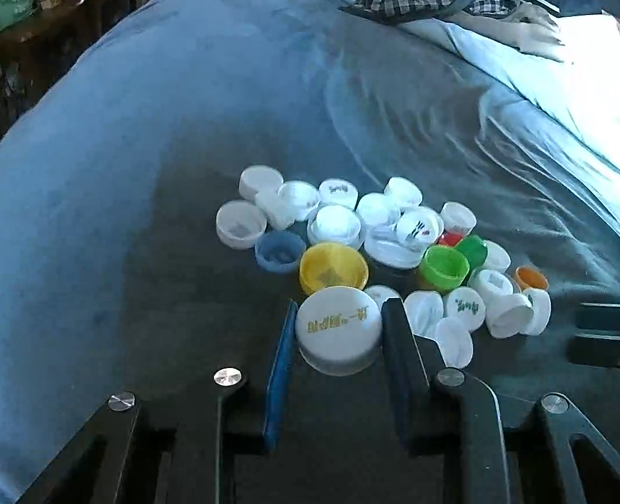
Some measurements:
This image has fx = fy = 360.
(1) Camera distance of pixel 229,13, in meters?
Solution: The depth is 0.521 m.
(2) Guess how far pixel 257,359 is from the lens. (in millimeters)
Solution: Roughly 93 mm.
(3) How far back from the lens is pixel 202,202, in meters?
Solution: Approximately 0.241 m.
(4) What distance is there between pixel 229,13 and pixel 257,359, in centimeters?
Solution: approx 63.6 cm
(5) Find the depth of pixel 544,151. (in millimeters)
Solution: Its depth is about 440 mm.
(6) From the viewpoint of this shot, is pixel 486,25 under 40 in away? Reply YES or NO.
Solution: YES
